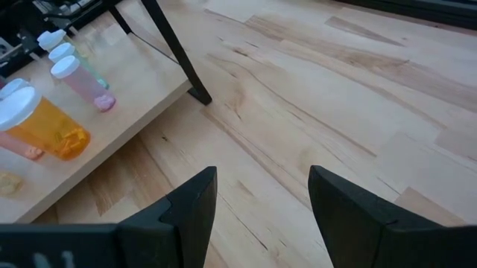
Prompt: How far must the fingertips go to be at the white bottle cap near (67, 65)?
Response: About 23.5 cm straight-line.

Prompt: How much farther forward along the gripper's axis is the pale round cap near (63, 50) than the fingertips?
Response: It's 17.8 cm.

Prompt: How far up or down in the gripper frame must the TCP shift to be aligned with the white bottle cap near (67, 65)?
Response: Move 3.6 cm up.

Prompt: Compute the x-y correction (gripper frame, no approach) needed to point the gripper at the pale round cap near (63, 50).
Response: The gripper should go 20.0 cm left and 4.9 cm up.

